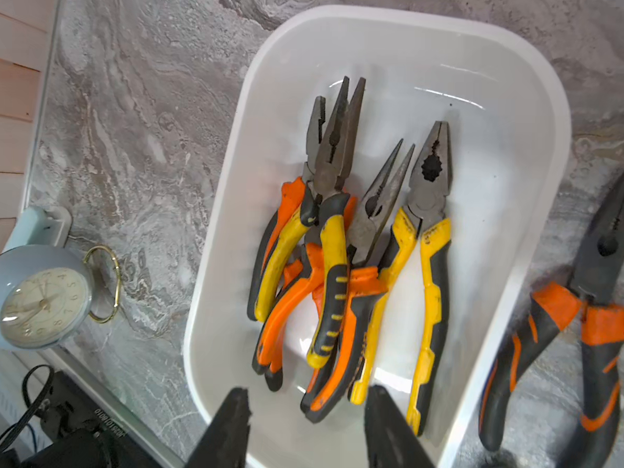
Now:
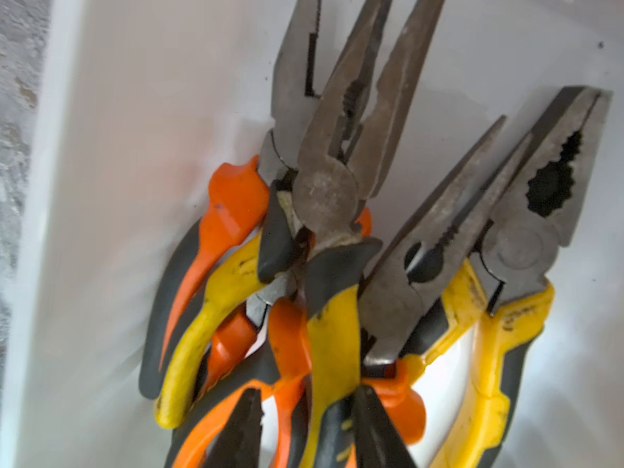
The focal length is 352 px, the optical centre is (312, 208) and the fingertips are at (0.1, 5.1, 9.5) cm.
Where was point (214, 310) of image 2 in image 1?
[283, 242]
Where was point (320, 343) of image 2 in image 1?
[325, 241]
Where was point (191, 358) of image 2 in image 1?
[273, 274]
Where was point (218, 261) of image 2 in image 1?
[285, 223]
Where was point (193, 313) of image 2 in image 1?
[274, 248]
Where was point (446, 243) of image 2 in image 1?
[381, 195]
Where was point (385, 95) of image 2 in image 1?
[344, 134]
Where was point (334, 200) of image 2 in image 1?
[328, 178]
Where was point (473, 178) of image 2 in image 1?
[394, 167]
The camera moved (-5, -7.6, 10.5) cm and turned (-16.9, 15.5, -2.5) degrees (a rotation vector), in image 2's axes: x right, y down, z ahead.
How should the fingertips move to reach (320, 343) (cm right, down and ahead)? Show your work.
Same point in image 1: (325, 241)
Lens distortion: small
Without the rotation = (325, 241) rotated by (16.9, -15.5, 2.5) degrees = (228, 133)
Shift in y = 133 - 343 = -210 px
Pixels from centre = 133 - 208 = -75 px
Depth = (focal length × move down - pixels from centre × move ahead) / shift = (352 × (-7.6) - (-75) × 10.5) / (-210) = (-2675.2 - (-787.5)) / (-210) = -1887.7 / (-210) = 9.0 cm
Right of the camera ≈ 0.2 cm
Down from the camera ≈ 3.2 cm
Offset = (right, down, depth) - fingertips = (0.2, 3.2, 9.0) - (0.1, 5.1, 9.5) = (0.1, -1.9, -0.5) cm
Between the fingers? no
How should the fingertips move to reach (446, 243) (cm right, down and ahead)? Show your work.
Same point in image 1: (381, 195)
Lens distortion: small
Without the rotation = (381, 195) rotated by (16.9, -15.5, 2.5) degrees = (288, 88)
Shift in x = 288 - 446 = -158 px
Pixels from centre = 288 - 312 = -24 px
Depth = (focal length × move right - pixels from centre × move ahead) / shift = (352 × (-5) - (-24) × 10.5) / (-158) = (-1760 - (-252)) / (-158) = -1508 / (-158) = 9.5 cm
Right of the camera = (x - centre x) × depth / focal length = (446 - 312) × 9.5 / 352 = 3.6 cm
Down from the camera = (y - centre y) × depth / focal length = (243 - 208) × 9.5 / 352 = 0.9 cm
Offset = (right, down, depth) - fingertips = (3.6, 0.9, 9.5) - (0.1, 5.1, 9.5) = (3.5, -4.2, 0.0) cm
Between the fingers? no
